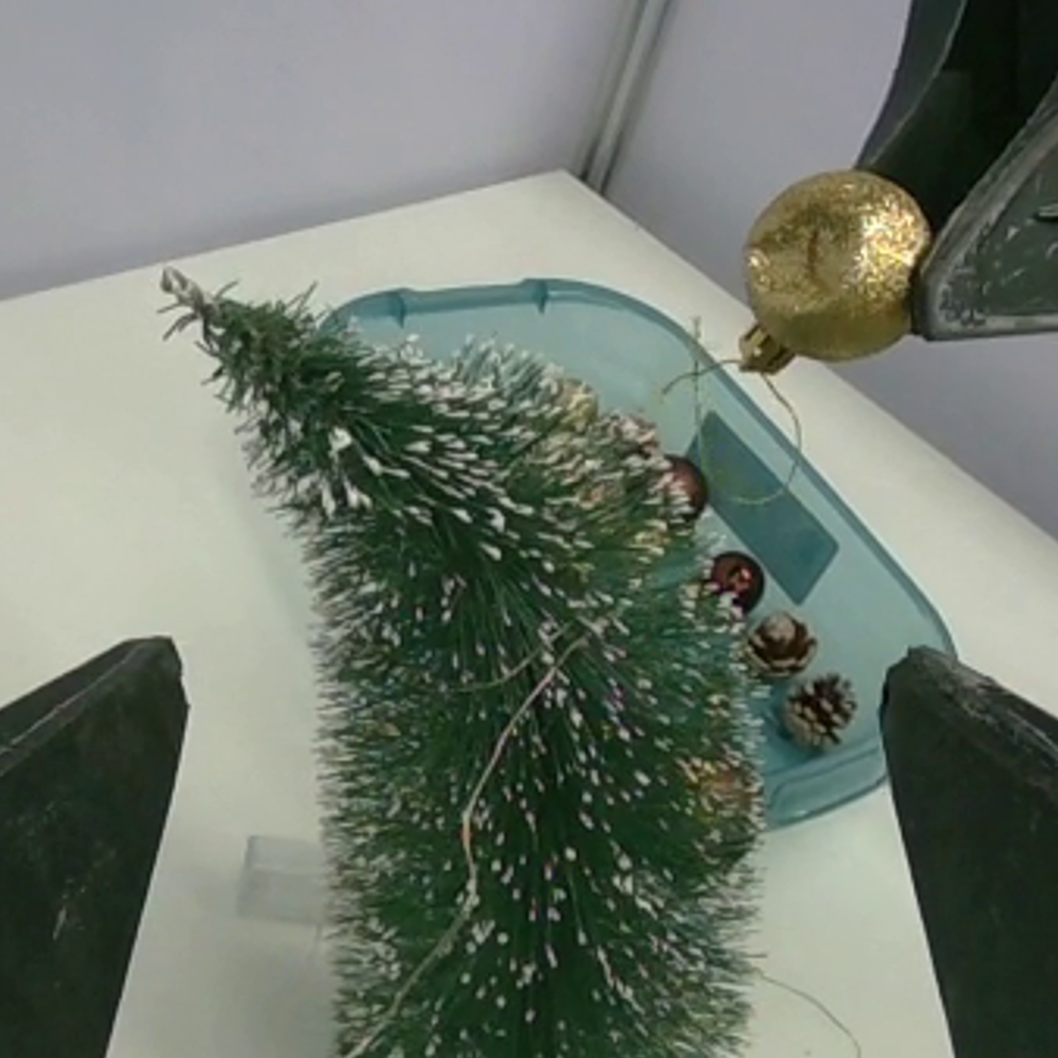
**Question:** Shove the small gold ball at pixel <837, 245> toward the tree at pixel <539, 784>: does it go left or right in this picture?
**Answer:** left

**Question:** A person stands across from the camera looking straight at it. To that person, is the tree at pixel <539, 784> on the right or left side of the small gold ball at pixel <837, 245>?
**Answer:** right

